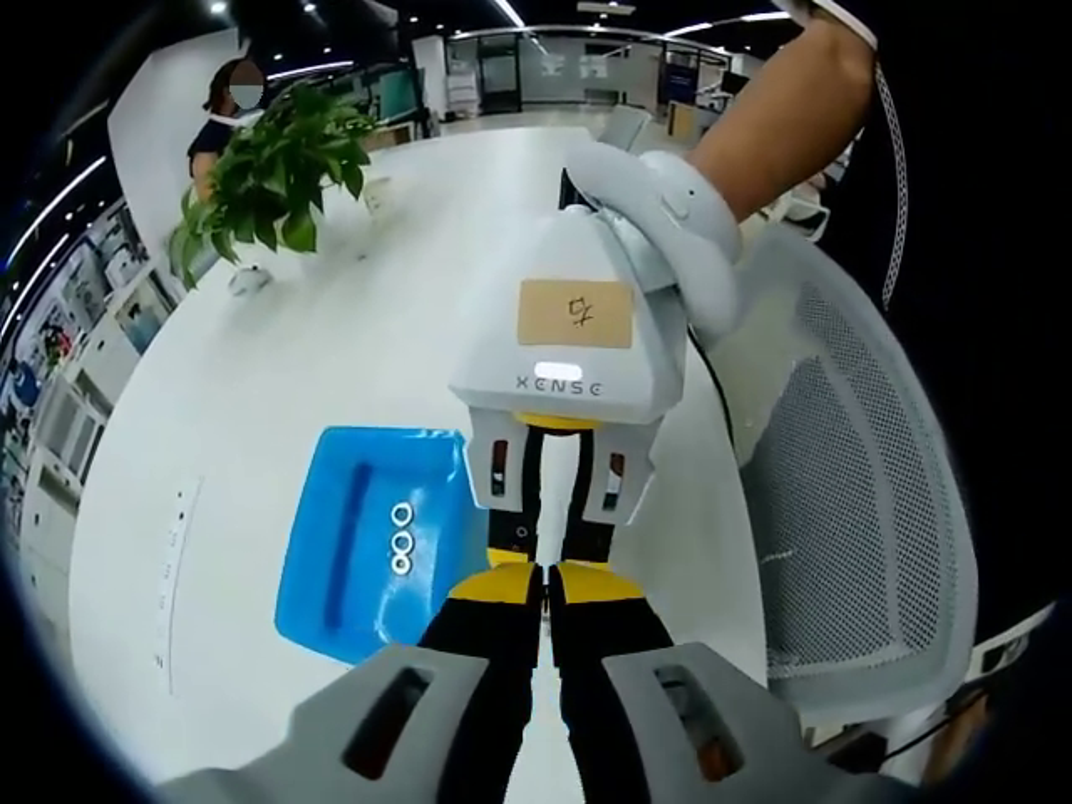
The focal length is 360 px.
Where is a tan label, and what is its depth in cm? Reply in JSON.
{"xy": [560, 314], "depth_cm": 7.8}
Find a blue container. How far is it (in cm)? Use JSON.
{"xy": [362, 585], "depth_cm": 21.6}
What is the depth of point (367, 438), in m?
0.244
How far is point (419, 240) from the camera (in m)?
0.526
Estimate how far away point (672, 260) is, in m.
0.077
